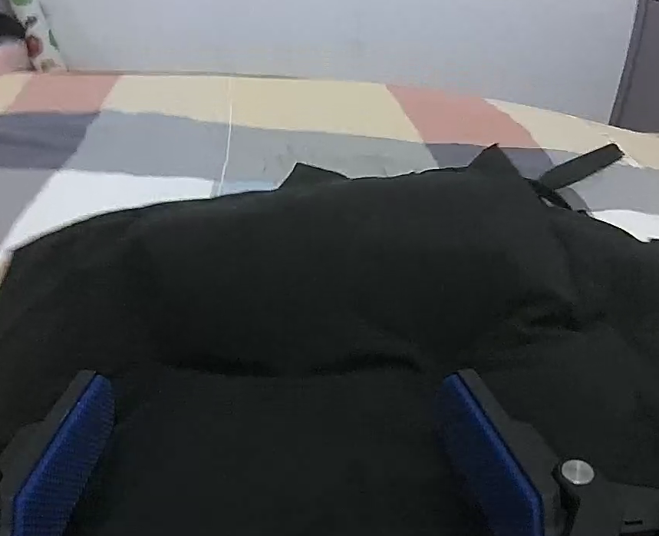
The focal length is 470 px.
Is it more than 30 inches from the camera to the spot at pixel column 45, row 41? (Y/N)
Y

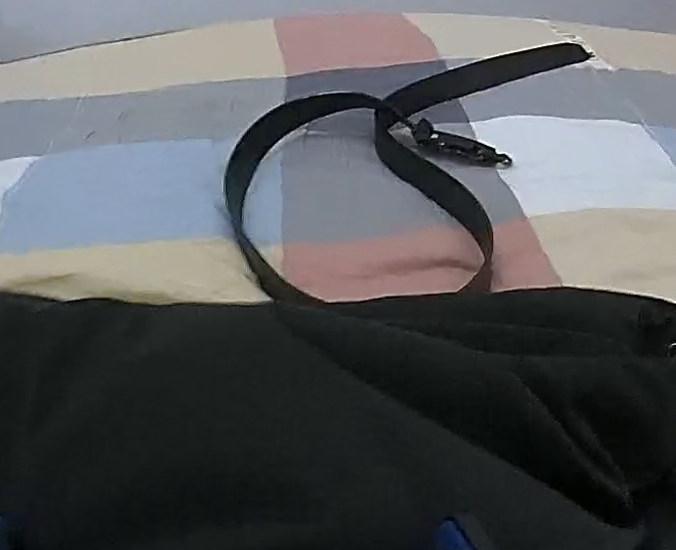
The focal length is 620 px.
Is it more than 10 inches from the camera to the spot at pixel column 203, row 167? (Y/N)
Y

